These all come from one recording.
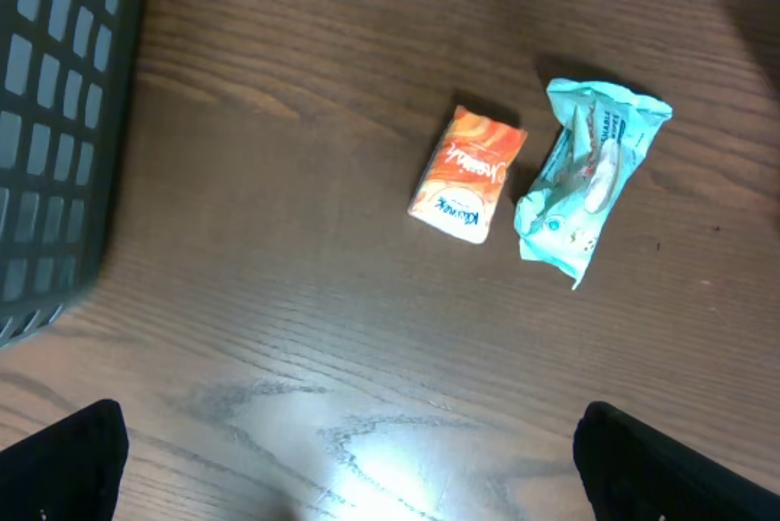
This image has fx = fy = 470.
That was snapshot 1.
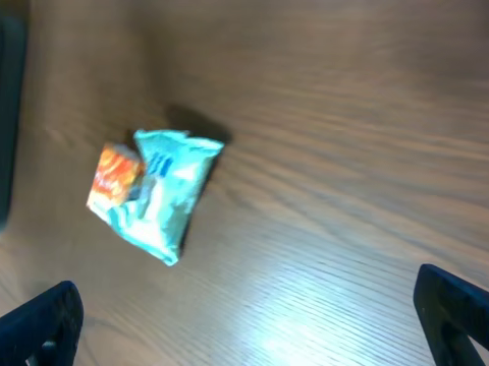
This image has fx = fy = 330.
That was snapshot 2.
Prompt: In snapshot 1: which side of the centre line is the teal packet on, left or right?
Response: right

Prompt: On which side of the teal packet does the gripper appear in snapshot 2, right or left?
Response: right

